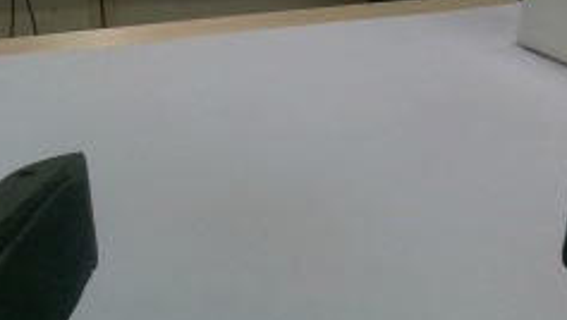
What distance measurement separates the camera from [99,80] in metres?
0.339

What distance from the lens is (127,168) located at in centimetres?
26.7

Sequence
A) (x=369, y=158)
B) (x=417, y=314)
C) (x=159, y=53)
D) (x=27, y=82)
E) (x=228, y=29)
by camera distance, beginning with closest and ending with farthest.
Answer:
(x=417, y=314)
(x=369, y=158)
(x=27, y=82)
(x=159, y=53)
(x=228, y=29)

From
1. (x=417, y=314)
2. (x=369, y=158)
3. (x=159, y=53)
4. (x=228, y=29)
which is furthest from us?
(x=228, y=29)

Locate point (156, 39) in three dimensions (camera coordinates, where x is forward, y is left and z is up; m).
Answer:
(0.469, 0.116, 0.110)

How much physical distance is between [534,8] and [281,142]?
29.3 cm

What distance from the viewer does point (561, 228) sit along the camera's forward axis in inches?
10.17

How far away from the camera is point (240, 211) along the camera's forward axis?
0.810 feet

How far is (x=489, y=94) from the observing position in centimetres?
38.6

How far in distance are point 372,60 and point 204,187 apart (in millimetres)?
212

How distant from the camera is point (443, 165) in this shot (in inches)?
11.70

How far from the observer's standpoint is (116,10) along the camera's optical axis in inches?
57.85

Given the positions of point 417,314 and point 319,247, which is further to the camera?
point 319,247

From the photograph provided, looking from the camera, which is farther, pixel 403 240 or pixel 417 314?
pixel 403 240

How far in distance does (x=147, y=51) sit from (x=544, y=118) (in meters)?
0.288

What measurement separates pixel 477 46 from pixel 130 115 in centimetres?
31.8

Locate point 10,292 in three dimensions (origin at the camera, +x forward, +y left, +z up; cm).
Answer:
(7.0, 3.7, -1.8)

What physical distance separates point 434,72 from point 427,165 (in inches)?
5.44

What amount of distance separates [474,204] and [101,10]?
1399 mm

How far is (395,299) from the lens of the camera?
0.209 meters

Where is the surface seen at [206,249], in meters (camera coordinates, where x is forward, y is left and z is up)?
(0.224, 0.033, -0.038)

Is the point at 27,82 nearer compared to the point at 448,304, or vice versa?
the point at 448,304

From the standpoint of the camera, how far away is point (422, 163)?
297mm
